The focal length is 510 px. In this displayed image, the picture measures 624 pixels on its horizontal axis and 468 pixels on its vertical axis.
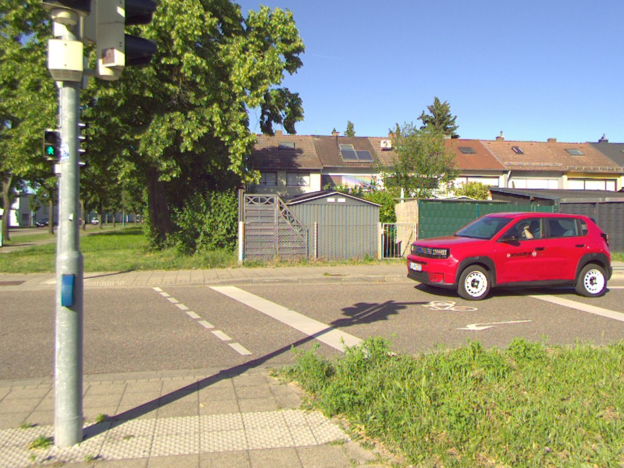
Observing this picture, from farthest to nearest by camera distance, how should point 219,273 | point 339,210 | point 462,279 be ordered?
point 339,210 > point 219,273 > point 462,279

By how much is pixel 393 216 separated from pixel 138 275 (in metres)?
9.06

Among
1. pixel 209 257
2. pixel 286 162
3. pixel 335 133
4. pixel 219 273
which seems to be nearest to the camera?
pixel 219 273

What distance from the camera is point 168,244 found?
15.3 metres

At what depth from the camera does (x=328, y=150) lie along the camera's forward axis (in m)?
40.0

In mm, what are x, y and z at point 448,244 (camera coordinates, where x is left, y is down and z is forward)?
(-2460, 173, 9258)

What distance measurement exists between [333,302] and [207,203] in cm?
725

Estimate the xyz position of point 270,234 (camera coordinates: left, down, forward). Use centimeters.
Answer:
(112, -1, 1373)

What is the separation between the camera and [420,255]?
389 inches

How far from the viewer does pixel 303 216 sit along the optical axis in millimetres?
13975

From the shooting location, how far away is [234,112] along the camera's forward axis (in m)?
13.5

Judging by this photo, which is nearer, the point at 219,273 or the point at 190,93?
the point at 219,273

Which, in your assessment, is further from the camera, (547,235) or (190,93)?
(190,93)

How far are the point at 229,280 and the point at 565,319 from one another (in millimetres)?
6073

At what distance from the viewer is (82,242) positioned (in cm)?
315

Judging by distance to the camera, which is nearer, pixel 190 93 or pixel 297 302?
pixel 297 302

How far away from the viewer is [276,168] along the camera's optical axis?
36798 millimetres

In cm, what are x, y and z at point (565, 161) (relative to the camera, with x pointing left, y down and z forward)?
(-2030, -560, 4094)

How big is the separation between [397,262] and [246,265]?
3.68 m

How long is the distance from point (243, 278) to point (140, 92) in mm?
7003

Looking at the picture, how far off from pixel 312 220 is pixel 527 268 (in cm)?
621

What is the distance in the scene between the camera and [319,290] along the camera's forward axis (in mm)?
9236

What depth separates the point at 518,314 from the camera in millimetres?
7407
